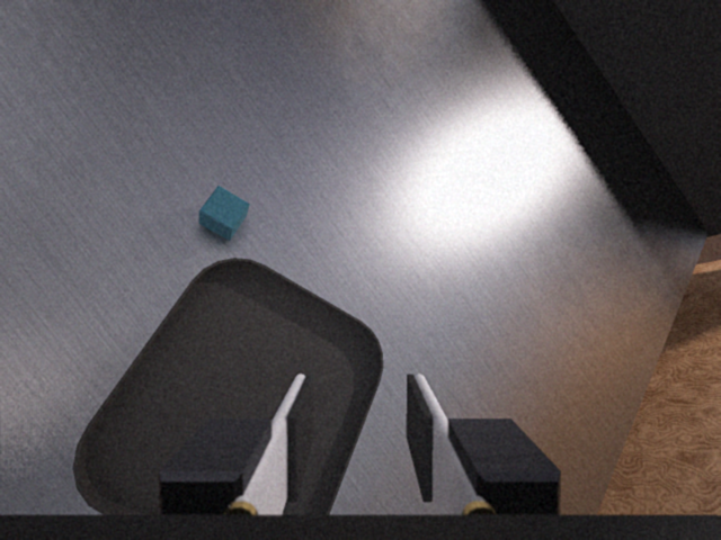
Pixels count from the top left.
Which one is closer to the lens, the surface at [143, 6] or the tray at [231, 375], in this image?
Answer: tray at [231, 375]
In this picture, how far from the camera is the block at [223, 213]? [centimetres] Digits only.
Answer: 31.0
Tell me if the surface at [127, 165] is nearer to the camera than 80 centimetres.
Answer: Yes
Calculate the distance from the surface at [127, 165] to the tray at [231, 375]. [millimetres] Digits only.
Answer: 220
